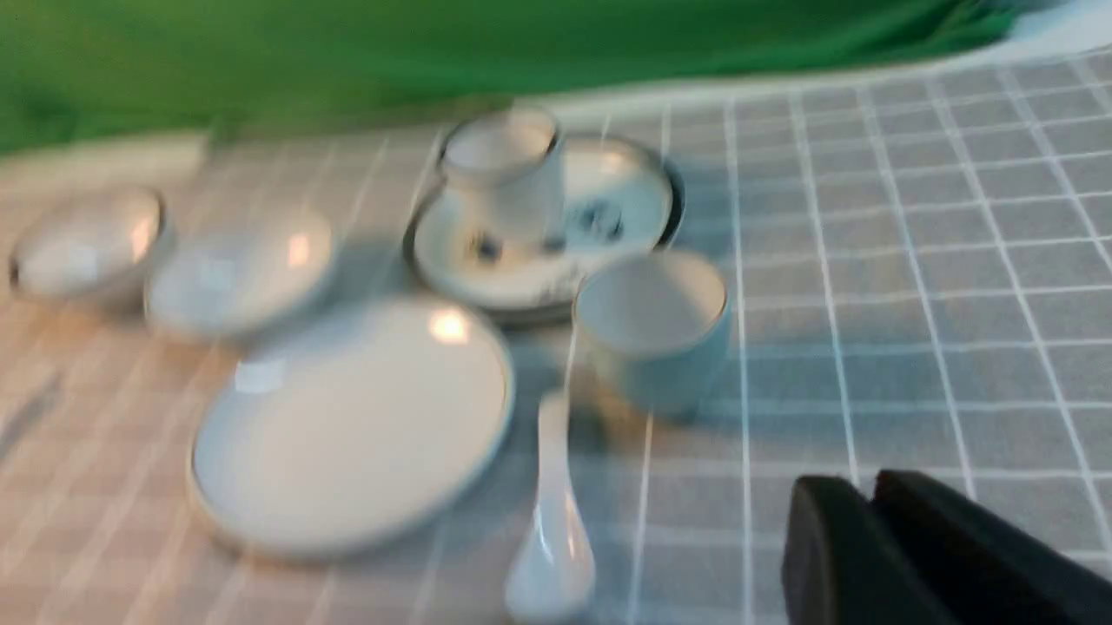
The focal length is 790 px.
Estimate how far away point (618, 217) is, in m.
0.54
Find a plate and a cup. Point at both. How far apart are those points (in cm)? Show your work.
Plate: at (353, 430), depth ≈ 44.2 cm
Cup: at (654, 302), depth ≈ 40.1 cm
Offset across the image ≈ 17.9 cm
Depth offset = 44.2 − 40.1 = 4.1 cm
Distance = √(offset across the image² + depth offset²) = √(17.9² + 4.1²) = 18.4 cm
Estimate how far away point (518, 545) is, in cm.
37.7
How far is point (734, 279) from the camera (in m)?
0.48
